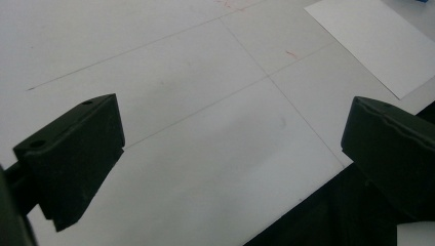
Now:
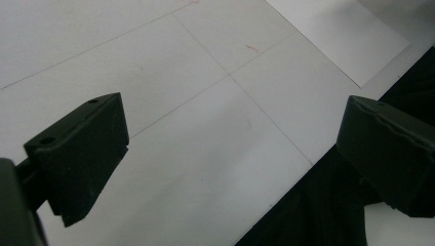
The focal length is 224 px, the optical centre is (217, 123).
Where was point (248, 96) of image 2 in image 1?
[285, 97]
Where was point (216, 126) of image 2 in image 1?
[253, 121]
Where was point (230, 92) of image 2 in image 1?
[267, 92]
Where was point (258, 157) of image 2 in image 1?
[290, 153]
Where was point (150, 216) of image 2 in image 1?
[186, 193]
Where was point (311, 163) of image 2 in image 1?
[343, 165]
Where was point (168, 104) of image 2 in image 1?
[210, 96]
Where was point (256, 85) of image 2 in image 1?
[293, 88]
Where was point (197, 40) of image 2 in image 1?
[240, 43]
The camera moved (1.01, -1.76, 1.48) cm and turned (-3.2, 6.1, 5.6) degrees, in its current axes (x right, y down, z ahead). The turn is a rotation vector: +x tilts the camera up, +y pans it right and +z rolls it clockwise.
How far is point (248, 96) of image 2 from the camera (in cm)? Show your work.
In image 1: (285, 97)
Lens distortion: small
Corrected for the turn = (285, 97) rotated by (3.2, -6.1, -5.6) degrees = (257, 80)
Disparity in y = 80 − 96 = -16 px
Pixels from centre = 80 − 123 = -43 px
Depth = (focal length × move down − pixels from centre × move ahead) ÷ disparity = (224 × (-1.76) − (-43) × 1.48) ÷ (-16) = (-394.24 − (-63.64)) ÷ (-16) = -330.6 ÷ (-16) = 20.7 cm
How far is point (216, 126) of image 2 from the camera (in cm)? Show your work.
In image 1: (253, 121)
Lens distortion: small
Corrected for the turn = (253, 121) rotated by (3.2, -6.1, -5.6) degrees = (228, 106)
Disparity in y = 106 − 126 = -20 px
Pixels from centre = 106 − 123 = -17 px
Depth = (focal length × move down − pixels from centre × move ahead) ÷ disparity = (224 × (-1.76) − (-17) × 1.48) ÷ (-20) = (-394.24 − (-25.16)) ÷ (-20) = -369.08 ÷ (-20) = 18.5 cm
